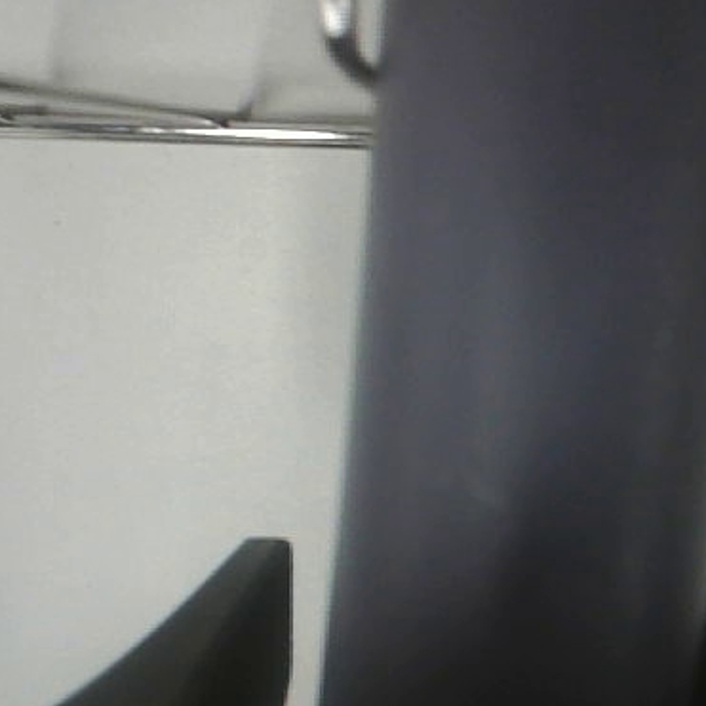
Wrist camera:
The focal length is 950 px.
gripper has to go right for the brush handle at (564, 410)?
Yes.
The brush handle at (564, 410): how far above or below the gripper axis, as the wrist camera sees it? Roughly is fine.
35 millimetres up.
